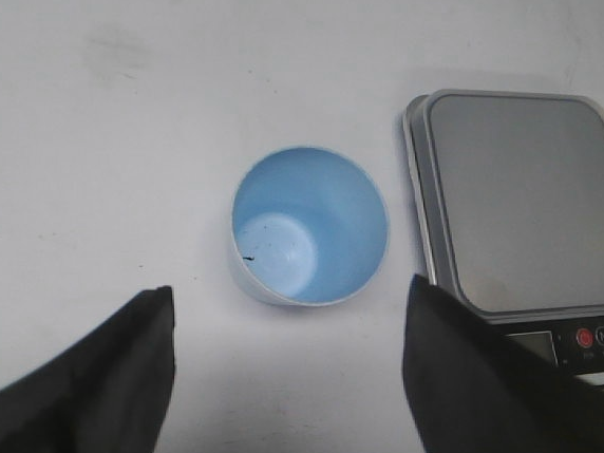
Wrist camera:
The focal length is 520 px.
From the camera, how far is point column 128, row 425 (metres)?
It's 0.090 m away.

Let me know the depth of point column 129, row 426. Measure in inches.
Approximately 3.5 in.

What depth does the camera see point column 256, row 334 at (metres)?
Estimated at 0.298 m.

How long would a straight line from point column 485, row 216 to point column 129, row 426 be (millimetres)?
Looks like 263 mm.

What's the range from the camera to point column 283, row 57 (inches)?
Point column 283, row 57 sits about 13.7 in away.

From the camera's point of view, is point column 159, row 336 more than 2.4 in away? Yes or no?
Yes.

